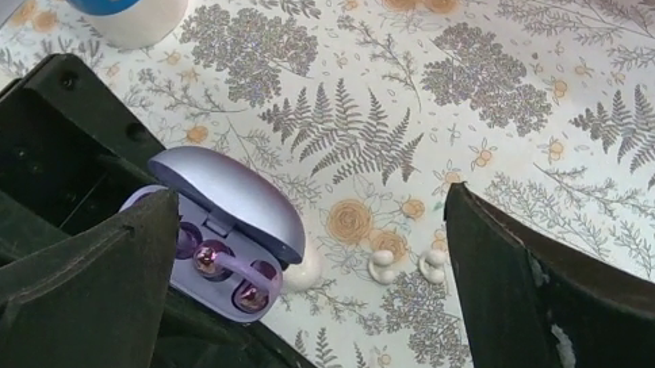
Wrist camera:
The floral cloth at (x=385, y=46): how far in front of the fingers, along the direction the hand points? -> 32.3 cm
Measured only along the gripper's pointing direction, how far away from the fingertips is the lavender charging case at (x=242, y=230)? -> 1.0 cm
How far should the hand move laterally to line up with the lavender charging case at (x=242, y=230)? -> Left by 2.4 cm
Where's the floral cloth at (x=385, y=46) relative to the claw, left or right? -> Right
